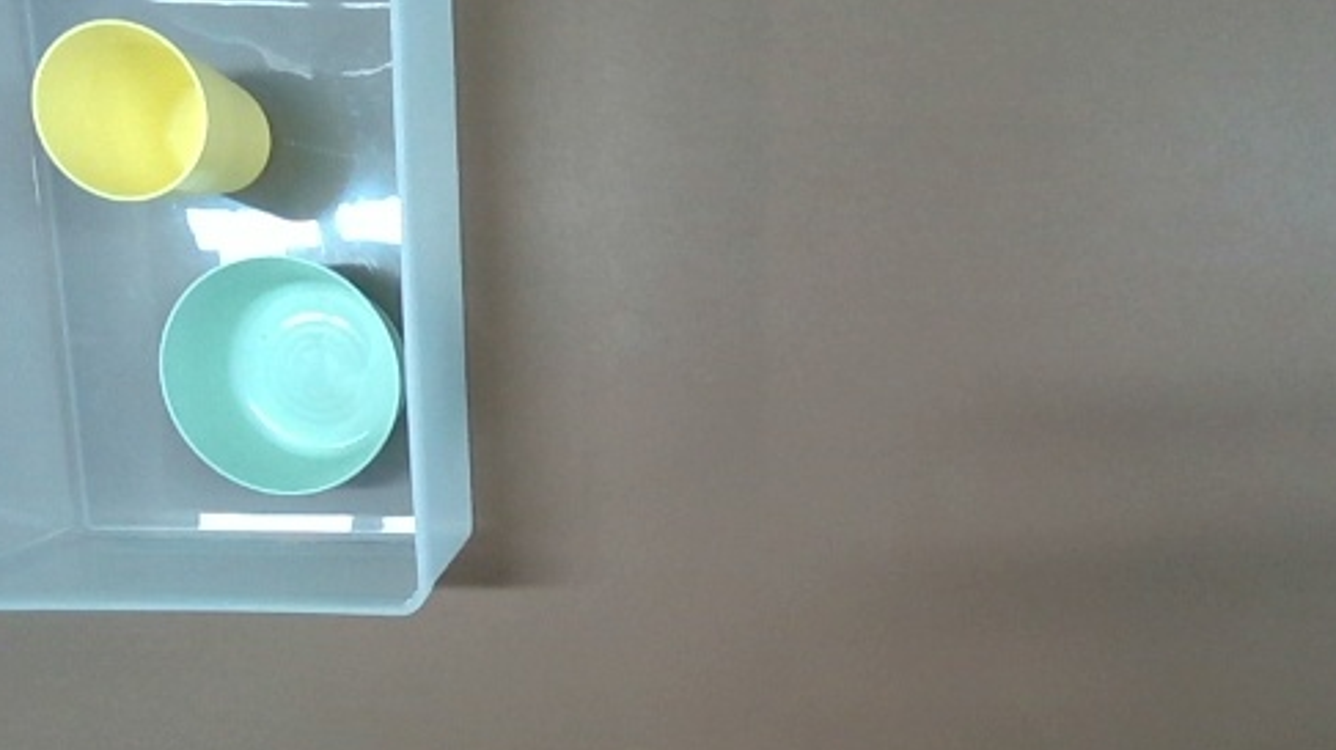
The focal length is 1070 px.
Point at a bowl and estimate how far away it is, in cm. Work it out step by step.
Location: (276, 375)
Edges: (281, 256), (281, 493)
Size in the image = 493 - 256 = 237 px
True size ~ 12.1 cm
Depth = focal length * true size / size in the image = 1070 * 12.1 / 237 = 54.6 cm
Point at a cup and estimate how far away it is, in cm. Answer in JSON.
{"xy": [127, 108], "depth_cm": 51.5}
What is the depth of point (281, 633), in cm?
60.0
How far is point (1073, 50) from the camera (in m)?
0.546
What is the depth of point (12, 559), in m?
0.540
